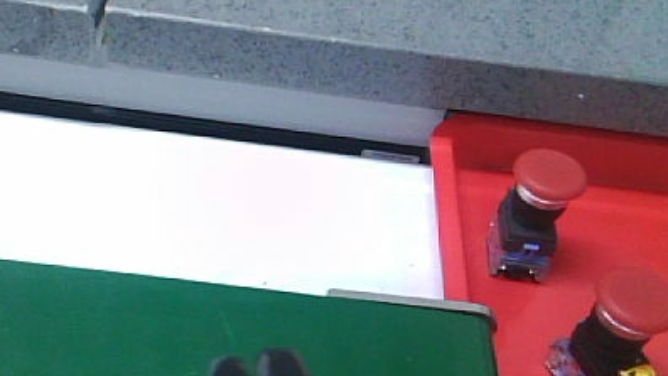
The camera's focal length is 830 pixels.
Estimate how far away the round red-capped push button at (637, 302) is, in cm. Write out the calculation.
Real size ~ 3.5 cm
Opposite edges: (637, 268), (637, 339)
Size in the image = 339 - 268 = 71 px
Depth = focal length * real size / size in the image = 830 * 3.5 / 71 = 40.9 cm
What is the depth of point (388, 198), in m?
0.530
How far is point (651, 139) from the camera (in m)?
0.514
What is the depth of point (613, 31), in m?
0.514
